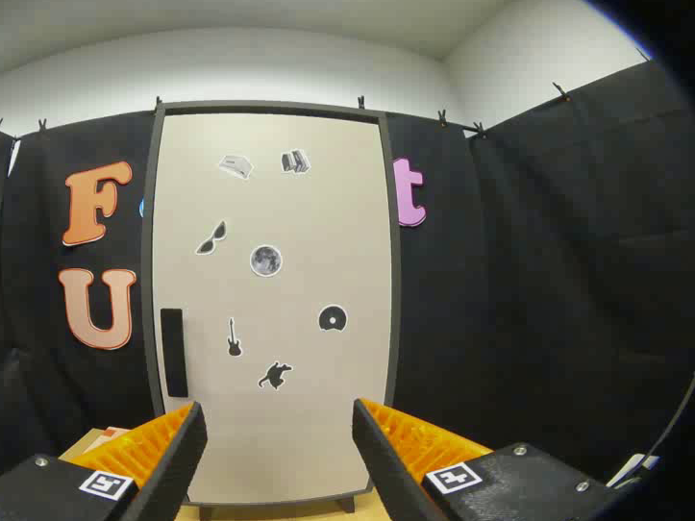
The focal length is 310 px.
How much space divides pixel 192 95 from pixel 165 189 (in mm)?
1092

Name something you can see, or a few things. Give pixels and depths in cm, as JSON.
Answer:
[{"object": "slim black vertical handle", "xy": [174, 353], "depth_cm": 25.9}]

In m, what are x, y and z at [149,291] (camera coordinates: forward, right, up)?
(0.262, -0.191, -0.034)

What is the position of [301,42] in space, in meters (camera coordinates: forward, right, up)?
(1.222, -0.140, 1.270)

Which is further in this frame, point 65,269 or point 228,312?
point 65,269

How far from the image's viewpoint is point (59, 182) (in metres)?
0.729

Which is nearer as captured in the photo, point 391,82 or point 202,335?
point 202,335

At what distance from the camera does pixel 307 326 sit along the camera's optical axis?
31.3 cm

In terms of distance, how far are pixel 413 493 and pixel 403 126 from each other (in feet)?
4.005

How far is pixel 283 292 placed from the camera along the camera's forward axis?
1.008 feet

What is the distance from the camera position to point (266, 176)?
12.18 inches

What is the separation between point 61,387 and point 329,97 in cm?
167.5

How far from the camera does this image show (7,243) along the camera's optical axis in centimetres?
61.6

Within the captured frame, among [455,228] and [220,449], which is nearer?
[220,449]

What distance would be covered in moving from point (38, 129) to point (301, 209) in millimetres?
1434

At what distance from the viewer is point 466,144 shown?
114.7cm

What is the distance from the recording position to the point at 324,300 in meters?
0.321

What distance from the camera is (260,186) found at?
0.307m
